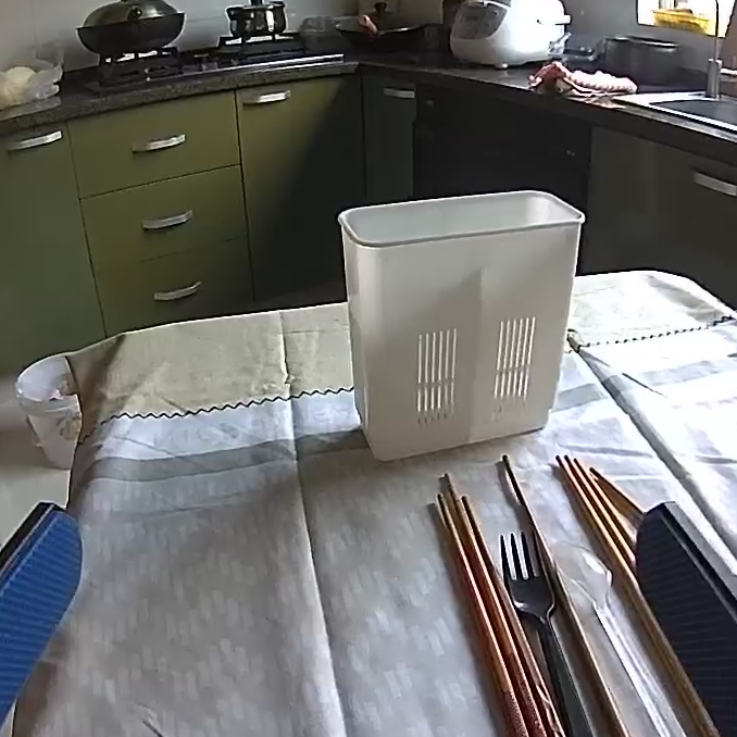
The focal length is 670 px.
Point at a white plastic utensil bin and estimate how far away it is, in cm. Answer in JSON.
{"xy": [461, 287], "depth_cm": 38.2}
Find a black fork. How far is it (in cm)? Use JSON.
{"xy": [527, 582], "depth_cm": 33.4}
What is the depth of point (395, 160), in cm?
185.5
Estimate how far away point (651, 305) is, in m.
0.613
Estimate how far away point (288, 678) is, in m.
0.292
